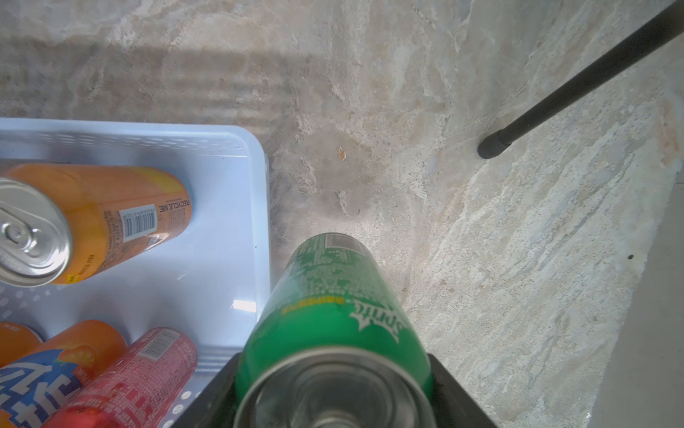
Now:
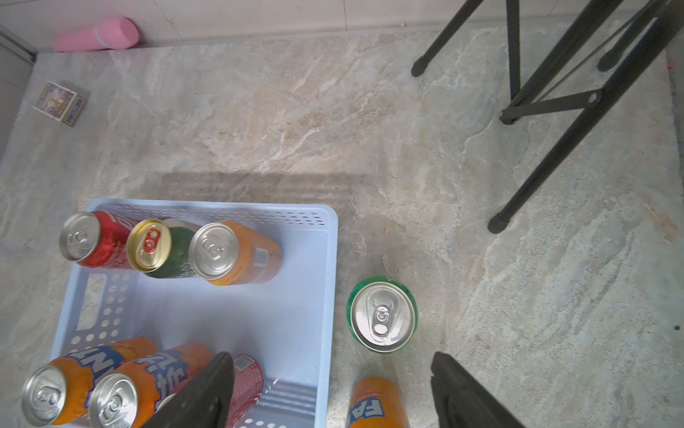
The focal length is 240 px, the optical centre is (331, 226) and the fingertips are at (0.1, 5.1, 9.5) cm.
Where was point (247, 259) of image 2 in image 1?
[104, 237]
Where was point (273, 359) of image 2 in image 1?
[206, 327]
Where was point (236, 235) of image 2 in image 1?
[55, 203]
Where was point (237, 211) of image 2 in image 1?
[81, 134]
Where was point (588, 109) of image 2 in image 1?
out of view
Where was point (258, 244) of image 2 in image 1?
[125, 203]
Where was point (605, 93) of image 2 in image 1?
out of view
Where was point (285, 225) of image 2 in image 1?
[186, 150]
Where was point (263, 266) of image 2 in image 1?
[151, 232]
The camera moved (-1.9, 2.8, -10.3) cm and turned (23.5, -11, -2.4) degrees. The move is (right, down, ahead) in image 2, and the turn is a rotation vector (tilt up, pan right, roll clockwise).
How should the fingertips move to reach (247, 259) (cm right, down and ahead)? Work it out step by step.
In image 1: (104, 237)
Lens distortion: small
Without the rotation = (104, 237) rotated by (-23.5, 11, 2.4) degrees = (161, 325)
Disparity in x = 161 - 247 = -86 px
Pixels from centre = 161 - 331 = -170 px
Depth = (focal length * move right - pixels from centre * move ahead) / disparity = (240 * (-1.9) - (-170) * (-10.3)) / (-86) = (-456 - 1751) / (-86) = -2207 / (-86) = 25.7 cm
Right of the camera: about -8.9 cm
Down from the camera: about 3.2 cm
From the fingertips = (right, down, depth) - fingertips = (-8.9, 3.2, 25.7) - (0.1, 5.1, 9.5) = (-9.0, -1.9, 16.2) cm
Between the fingers? no
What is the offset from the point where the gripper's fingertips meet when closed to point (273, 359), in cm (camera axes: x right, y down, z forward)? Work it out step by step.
In image 1: (206, 327)
Lens distortion: small
Without the rotation = (206, 327) rotated by (-23.5, 11, 2.4) degrees = (225, 452)
Disparity in y = 452 - 359 = 93 px
Pixels from centre = 452 - 226 = 226 px
Depth = (focal length * move down - pixels from centre * move ahead) / disparity = (240 * 2.8 - 226 * (-10.3)) / 93 = (672 - (-2327.8)) / 93 = 2999.8 / 93 = 32.3 cm
Right of the camera: about -7.8 cm
Down from the camera: about 16.6 cm
From the fingertips = (right, down, depth) - fingertips = (-7.8, 16.6, 32.3) - (0.1, 5.1, 9.5) = (-7.9, 11.5, 22.8) cm
Between the fingers? no
